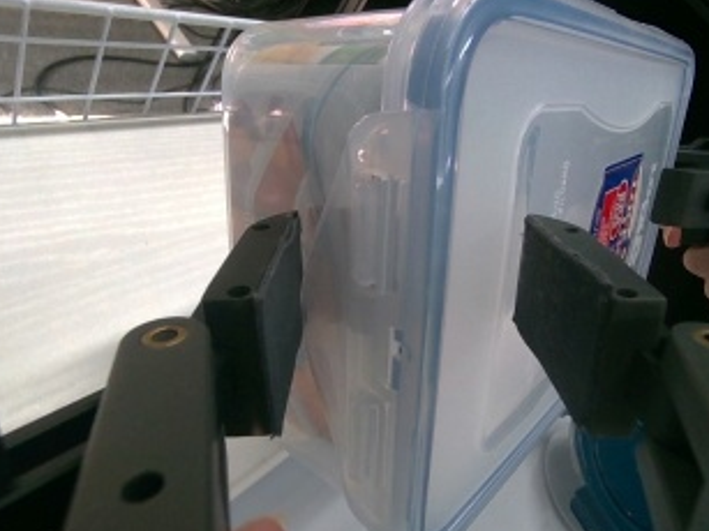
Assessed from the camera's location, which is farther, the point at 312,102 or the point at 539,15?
the point at 312,102

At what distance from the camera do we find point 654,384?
3.02 inches

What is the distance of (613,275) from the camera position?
0.280 ft

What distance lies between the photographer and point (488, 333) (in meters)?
0.15

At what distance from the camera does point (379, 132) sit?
0.10 metres

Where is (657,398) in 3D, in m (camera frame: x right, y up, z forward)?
(0.047, -0.021, 0.076)

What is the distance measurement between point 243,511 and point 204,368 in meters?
0.32

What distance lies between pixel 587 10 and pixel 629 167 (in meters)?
0.09

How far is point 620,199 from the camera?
19.7cm

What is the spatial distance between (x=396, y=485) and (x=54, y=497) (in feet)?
0.28

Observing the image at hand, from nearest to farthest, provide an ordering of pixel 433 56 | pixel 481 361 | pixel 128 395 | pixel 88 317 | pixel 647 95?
1. pixel 128 395
2. pixel 433 56
3. pixel 481 361
4. pixel 647 95
5. pixel 88 317

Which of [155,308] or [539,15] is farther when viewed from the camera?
[155,308]

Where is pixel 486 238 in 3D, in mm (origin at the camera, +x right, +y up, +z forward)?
(34, 7, 128)

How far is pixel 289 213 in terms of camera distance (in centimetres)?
12.7

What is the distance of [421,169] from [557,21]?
0.06m

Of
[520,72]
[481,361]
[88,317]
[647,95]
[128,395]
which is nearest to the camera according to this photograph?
[128,395]

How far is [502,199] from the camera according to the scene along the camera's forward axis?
13.0cm

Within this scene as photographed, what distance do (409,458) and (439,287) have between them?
49mm

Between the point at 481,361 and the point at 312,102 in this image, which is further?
the point at 481,361

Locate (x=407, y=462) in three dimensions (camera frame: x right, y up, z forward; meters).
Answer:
(0.014, -0.051, 0.129)

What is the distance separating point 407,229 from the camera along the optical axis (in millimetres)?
104

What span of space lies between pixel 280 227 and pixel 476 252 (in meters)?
0.05

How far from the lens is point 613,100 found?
0.17 metres
